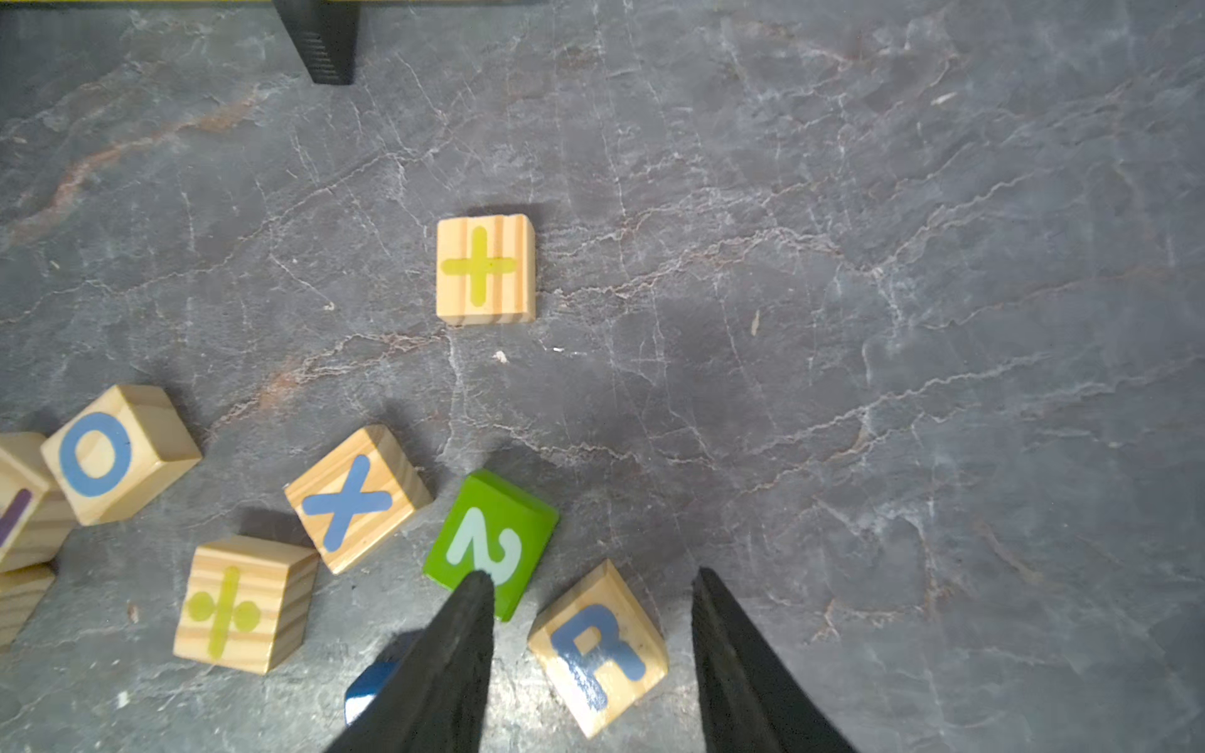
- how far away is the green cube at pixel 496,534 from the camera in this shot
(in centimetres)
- Close to 12.2 cm.
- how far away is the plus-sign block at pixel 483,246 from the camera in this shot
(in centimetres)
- Close to 13.3 cm.
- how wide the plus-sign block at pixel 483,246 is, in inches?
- Probably around 1.2 in.
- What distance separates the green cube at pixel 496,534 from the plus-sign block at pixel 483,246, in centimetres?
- Looks like 8.1 cm.
